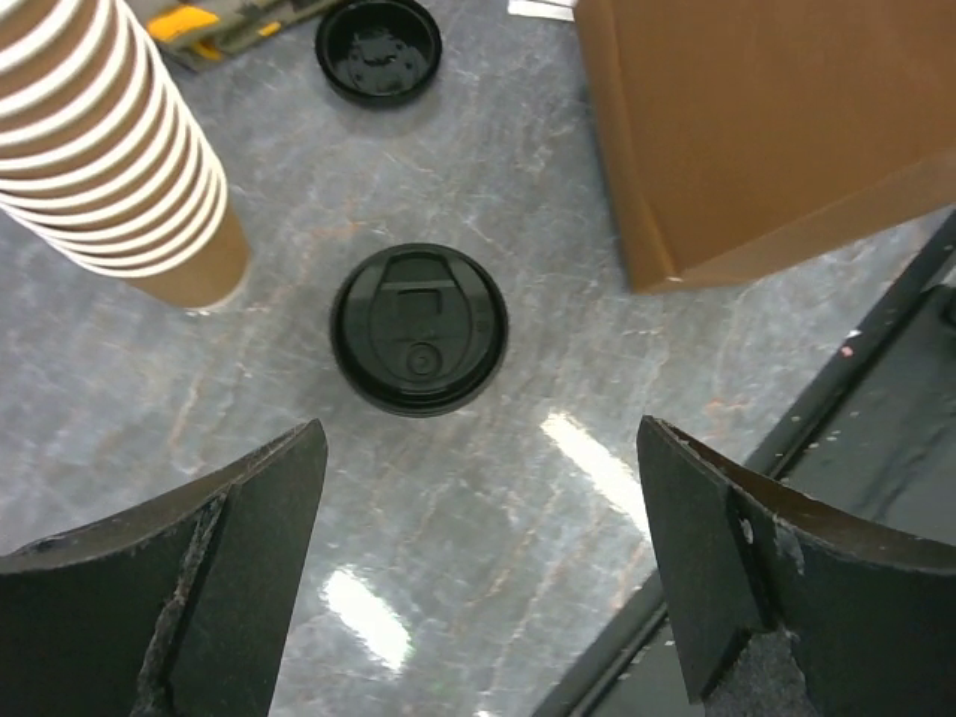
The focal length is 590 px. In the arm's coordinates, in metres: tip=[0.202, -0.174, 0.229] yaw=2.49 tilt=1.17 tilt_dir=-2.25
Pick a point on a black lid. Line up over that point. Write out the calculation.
Black lid: at (420, 314)
Going straight down, the gripper lands at: (462, 492)
Offset right in the picture ~ -0.023 m
Offset up in the picture ~ 0.077 m
Picture right, in the arm's axes = (cos(yaw), sin(yaw)) = (cos(2.49), sin(2.49)) = (-0.795, 0.606)
Picture up, in the arm's axes = (-sin(yaw), cos(yaw)) = (-0.606, -0.795)
Move = offset right * picture right + offset up * picture up = -0.023 * (-0.795, 0.606) + 0.077 * (-0.606, -0.795) = (-0.028, -0.075) m
Target = tip + move = (0.202, -0.174) + (-0.028, -0.075) = (0.174, -0.249) m
Distance to move = sqrt((-0.028)**2 + (-0.075)**2) = 0.080 m
Lined up before the move (within 0.02 m)? 0.080 >= 0.02, so no
